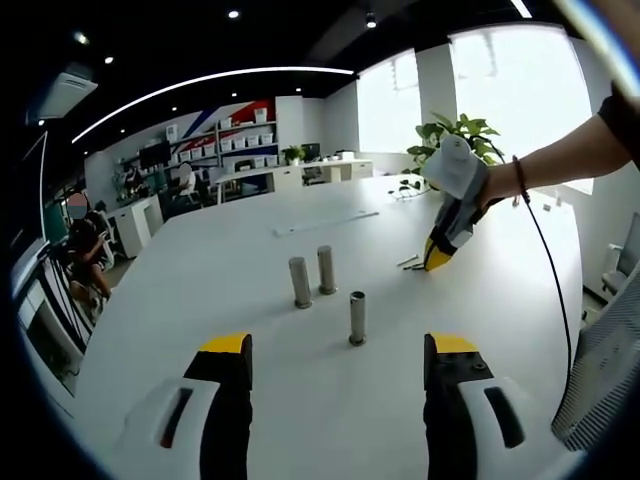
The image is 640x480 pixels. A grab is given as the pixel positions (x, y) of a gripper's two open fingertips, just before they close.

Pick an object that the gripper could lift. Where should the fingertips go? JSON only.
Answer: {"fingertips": [[340, 319], [376, 319]]}

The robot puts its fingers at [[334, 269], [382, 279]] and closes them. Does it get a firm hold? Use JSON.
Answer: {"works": false, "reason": "finger_hits_object"}

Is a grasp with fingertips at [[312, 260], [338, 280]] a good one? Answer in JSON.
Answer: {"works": true}

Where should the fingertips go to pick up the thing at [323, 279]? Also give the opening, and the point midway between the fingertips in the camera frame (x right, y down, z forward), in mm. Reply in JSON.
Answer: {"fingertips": [[315, 277], [337, 262]], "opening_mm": 44, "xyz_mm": [-7, 34, 278]}

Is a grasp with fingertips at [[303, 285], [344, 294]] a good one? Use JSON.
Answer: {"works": false, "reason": "finger_hits_object"}

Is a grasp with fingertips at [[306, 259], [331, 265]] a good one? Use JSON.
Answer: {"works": false, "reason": "misses"}

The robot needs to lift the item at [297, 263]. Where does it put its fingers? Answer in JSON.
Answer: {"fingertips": [[284, 284], [316, 279]]}

